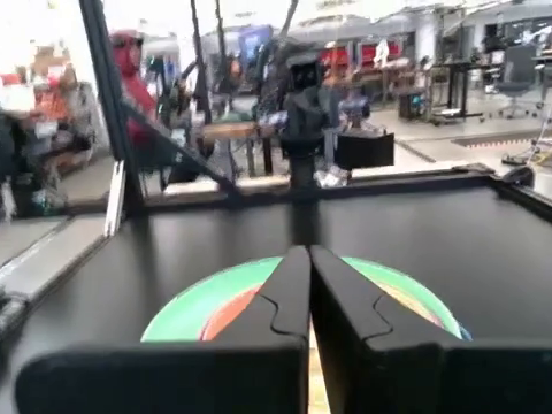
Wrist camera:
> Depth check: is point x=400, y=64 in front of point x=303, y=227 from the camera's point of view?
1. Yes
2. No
2
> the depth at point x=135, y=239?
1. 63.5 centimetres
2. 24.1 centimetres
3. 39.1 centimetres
1
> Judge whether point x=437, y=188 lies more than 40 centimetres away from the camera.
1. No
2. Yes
2
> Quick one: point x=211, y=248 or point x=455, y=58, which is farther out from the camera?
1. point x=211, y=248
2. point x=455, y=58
2
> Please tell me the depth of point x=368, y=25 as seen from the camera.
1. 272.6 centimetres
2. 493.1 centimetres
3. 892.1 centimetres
2
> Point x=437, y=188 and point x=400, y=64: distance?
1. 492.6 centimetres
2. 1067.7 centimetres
1
